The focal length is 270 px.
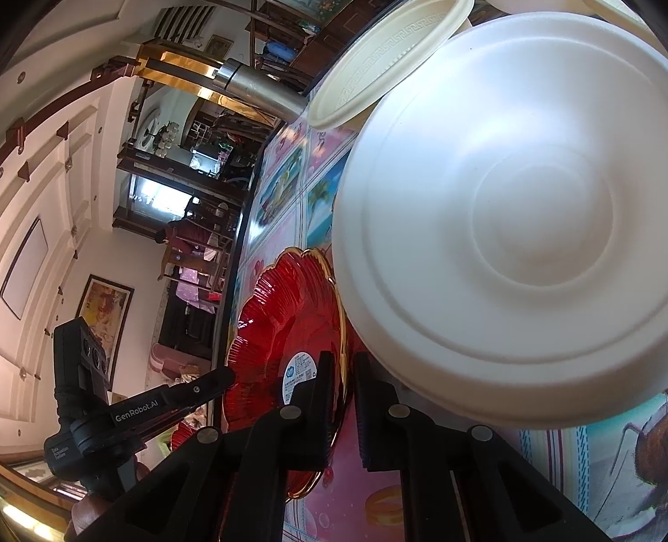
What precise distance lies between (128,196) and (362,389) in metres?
5.622

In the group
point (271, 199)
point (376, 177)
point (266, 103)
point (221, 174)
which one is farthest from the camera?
point (221, 174)

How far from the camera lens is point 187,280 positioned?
2.261 metres

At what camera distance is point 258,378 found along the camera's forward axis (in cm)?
19.6

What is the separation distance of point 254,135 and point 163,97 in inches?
178.29

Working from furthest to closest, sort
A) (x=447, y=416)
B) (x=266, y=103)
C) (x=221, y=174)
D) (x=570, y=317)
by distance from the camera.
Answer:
(x=221, y=174)
(x=266, y=103)
(x=447, y=416)
(x=570, y=317)

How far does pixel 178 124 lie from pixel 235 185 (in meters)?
2.508

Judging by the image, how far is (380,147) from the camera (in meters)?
0.105

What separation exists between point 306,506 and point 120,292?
16.855 ft

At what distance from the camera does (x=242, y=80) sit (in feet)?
1.274

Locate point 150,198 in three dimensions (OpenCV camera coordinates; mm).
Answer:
(-3359, -1388, 4025)

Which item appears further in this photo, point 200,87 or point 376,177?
point 200,87

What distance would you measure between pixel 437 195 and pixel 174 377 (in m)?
4.273

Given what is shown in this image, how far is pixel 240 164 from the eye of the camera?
16.121 ft

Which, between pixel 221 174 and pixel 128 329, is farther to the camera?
pixel 221 174

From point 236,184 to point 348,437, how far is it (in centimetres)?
495.9

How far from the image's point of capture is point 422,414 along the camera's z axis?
71mm

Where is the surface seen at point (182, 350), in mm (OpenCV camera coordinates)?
(-2211, 1118, 3352)

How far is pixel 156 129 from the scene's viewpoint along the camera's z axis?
432.5cm

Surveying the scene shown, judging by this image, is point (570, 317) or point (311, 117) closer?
point (570, 317)

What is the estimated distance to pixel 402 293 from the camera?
78 mm

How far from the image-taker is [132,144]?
3.002m

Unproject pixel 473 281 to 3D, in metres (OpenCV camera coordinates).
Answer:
(0.053, 0.003, 0.093)
